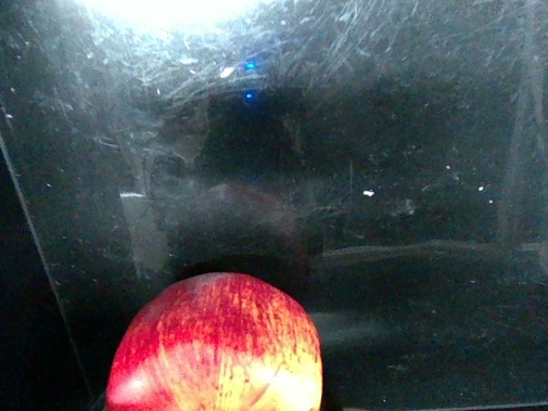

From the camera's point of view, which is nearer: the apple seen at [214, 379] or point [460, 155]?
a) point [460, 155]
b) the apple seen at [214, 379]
b
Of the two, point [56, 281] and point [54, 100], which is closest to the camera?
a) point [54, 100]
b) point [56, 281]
a
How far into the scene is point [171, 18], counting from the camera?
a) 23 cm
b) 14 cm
b
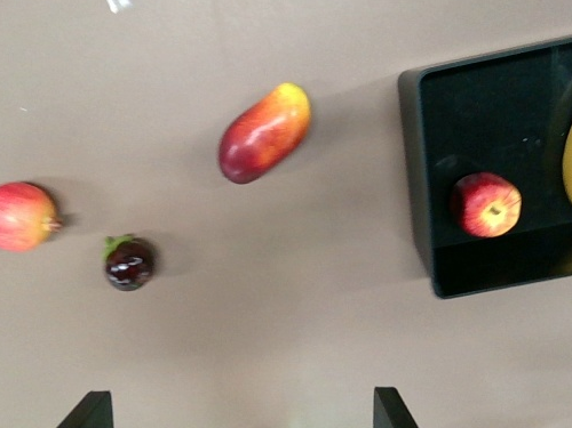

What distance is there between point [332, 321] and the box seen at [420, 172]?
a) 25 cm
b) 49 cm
a
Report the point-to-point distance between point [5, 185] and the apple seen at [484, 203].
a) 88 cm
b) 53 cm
b
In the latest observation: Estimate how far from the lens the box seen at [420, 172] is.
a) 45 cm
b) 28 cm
a
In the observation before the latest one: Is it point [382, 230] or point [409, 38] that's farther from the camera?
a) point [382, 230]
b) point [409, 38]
a
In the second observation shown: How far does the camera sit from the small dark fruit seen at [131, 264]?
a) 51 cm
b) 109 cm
a
